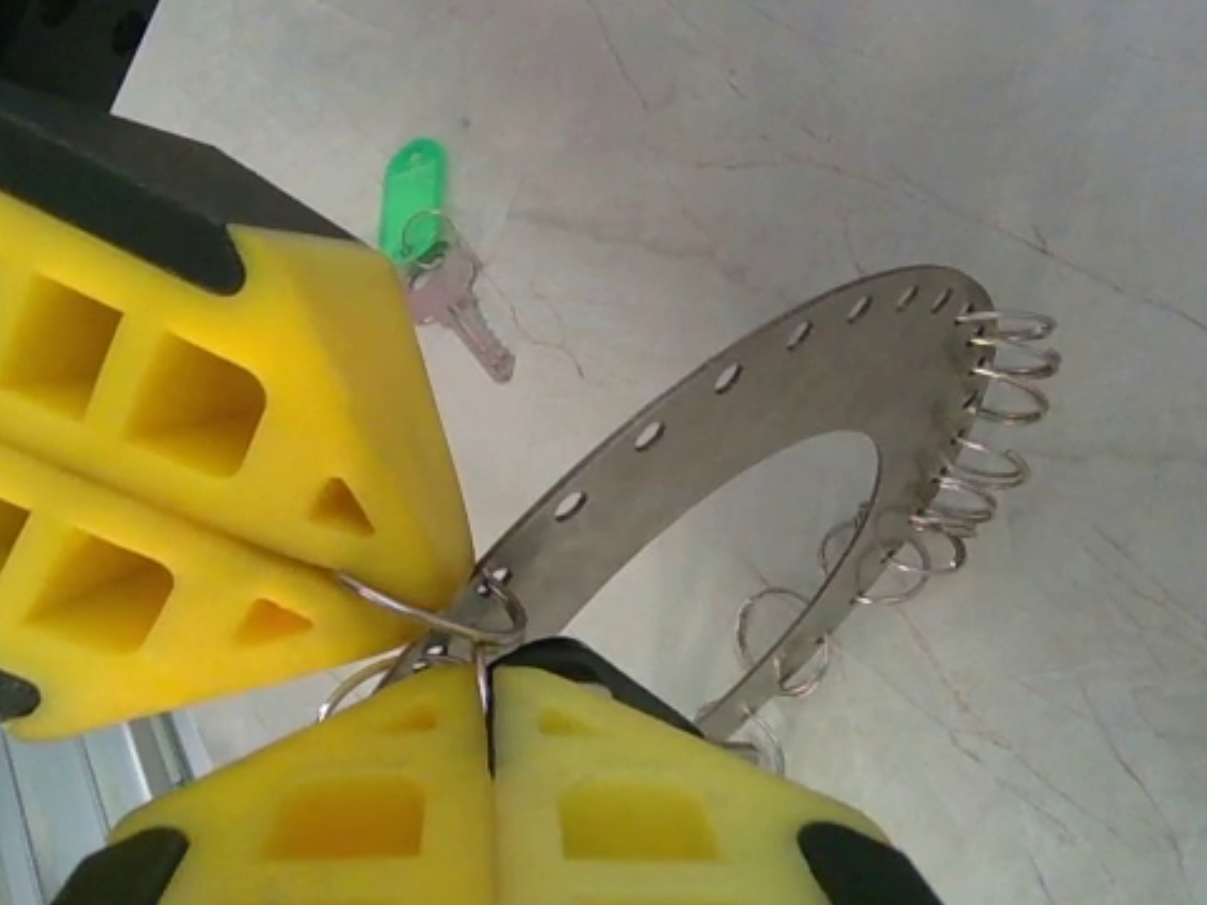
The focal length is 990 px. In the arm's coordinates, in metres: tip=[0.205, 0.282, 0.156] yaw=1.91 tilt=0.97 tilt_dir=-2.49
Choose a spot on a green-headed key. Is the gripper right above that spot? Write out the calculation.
Green-headed key: pixel (431, 247)
Where the gripper would land: (777, 774)
Offset right in the picture ≈ -0.081 m
Offset up in the picture ≈ 0.151 m
Picture right, in the arm's axes = (cos(yaw), sin(yaw)) = (cos(1.91), sin(1.91)) = (-0.333, 0.943)
Picture up, in the arm's axes = (-sin(yaw), cos(yaw)) = (-0.943, -0.333)
Move = offset right × picture right + offset up × picture up = -0.081 × (-0.333, 0.943) + 0.151 × (-0.943, -0.333) = (-0.115, -0.127) m
Goal = tip + move = (0.205, 0.282) + (-0.115, -0.127) = (0.090, 0.155) m
Length of the move = √((-0.115)² + (-0.127)²) = 0.171 m
Lined up (within 0.02 m)? 0.171 ≥ 0.02, so no
